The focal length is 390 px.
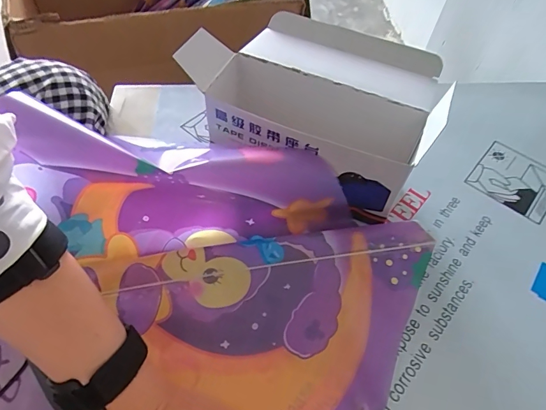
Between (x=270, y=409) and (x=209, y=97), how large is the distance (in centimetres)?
29.2

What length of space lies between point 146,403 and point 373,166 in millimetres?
266

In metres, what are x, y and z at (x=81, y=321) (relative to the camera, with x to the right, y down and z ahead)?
(-0.121, 0.074, 0.242)

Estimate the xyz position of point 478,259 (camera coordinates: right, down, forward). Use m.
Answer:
(0.214, 0.057, 0.409)

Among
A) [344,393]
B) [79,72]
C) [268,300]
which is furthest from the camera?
[79,72]

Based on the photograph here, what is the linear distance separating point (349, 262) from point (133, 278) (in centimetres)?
20.5

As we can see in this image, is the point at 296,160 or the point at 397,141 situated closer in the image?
the point at 296,160

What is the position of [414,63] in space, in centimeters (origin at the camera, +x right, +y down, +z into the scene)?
(15.5, -15.5, 42.8)

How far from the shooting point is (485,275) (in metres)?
0.395

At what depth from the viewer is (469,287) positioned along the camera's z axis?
15.29 inches

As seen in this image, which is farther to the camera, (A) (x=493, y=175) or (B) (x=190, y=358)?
(A) (x=493, y=175)

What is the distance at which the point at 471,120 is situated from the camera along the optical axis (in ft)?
1.661

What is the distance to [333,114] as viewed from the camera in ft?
1.483

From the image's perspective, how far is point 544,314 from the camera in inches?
14.85

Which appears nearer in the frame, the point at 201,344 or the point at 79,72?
the point at 201,344

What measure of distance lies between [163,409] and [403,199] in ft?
1.062

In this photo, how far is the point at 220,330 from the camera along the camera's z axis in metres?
0.346

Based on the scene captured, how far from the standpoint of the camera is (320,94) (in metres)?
0.433

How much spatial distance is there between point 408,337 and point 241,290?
160 mm

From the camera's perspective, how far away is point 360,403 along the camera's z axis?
320 millimetres

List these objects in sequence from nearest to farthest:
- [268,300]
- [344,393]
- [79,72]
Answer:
[344,393] → [268,300] → [79,72]

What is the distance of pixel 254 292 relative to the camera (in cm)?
35.9

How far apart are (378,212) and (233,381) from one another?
0.215m
